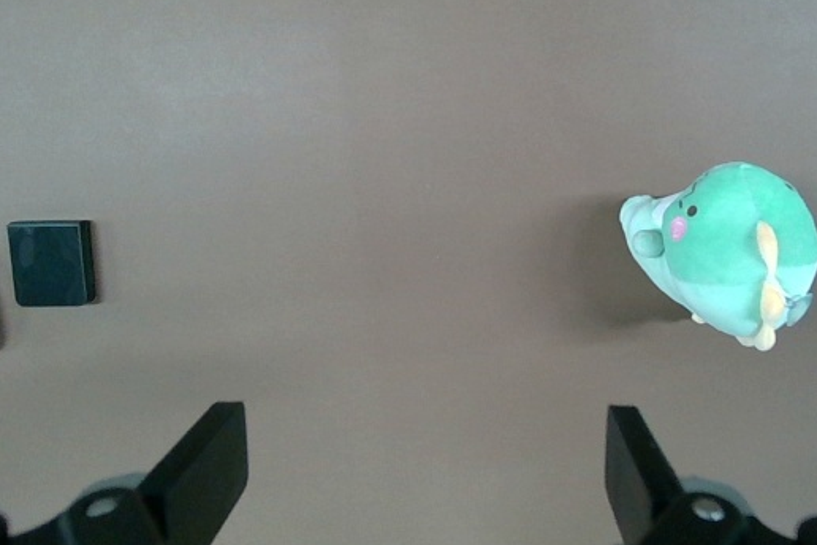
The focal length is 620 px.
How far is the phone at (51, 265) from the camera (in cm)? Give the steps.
Physical span ≈ 8.5 cm
Opposite edges: (48, 220), (55, 306)
Span in pixels = √((55 − 48)² + (306 − 220)²) = 86 px
Depth = focal length × physical span ÷ span in pixels = 620 × 8.5 ÷ 86 = 61.3 cm
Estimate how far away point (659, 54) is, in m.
0.57
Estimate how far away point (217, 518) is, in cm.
13.3
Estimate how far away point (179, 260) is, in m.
0.60
